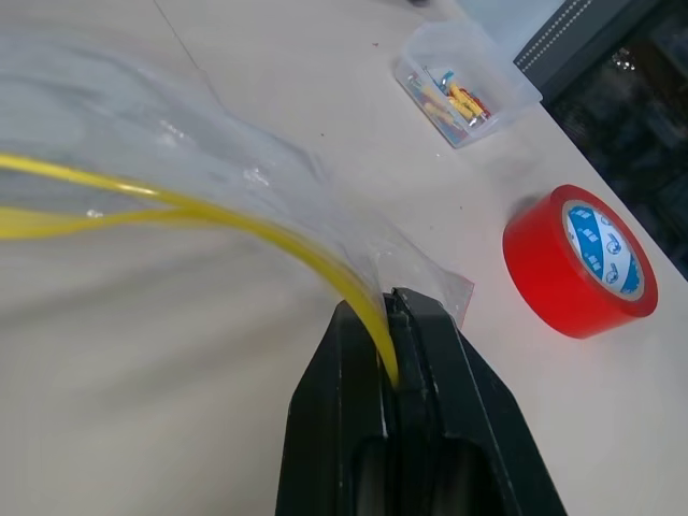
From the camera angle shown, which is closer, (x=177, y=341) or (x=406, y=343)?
(x=406, y=343)

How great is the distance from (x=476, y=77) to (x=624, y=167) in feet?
2.284

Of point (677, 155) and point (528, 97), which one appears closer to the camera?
point (528, 97)

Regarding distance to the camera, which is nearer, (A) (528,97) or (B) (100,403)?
(B) (100,403)

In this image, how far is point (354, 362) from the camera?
6.6cm

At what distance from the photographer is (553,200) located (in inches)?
12.05

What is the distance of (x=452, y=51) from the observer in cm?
40.1

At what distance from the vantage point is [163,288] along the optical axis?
0.181 metres

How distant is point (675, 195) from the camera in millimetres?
904

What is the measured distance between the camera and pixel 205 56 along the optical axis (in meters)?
0.261

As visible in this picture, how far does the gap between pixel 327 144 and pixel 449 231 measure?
0.105 meters

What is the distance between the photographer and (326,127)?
0.937 feet

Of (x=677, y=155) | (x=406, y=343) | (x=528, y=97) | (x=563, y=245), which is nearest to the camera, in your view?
(x=406, y=343)

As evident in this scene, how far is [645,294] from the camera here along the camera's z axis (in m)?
0.299

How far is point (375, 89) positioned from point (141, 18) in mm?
172

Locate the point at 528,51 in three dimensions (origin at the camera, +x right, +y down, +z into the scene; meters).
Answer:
(0.297, -0.326, 0.657)

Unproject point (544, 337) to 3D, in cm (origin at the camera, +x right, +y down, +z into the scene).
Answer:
(14.3, 5.4, 29.3)

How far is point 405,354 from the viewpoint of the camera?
67mm

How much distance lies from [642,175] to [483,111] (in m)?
0.759

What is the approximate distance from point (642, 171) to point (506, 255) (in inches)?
32.45

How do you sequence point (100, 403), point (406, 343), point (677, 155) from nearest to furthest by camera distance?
1. point (406, 343)
2. point (100, 403)
3. point (677, 155)

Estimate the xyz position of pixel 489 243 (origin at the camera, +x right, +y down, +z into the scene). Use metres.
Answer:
(0.112, -0.012, 0.315)

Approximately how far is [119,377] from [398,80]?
31.1cm
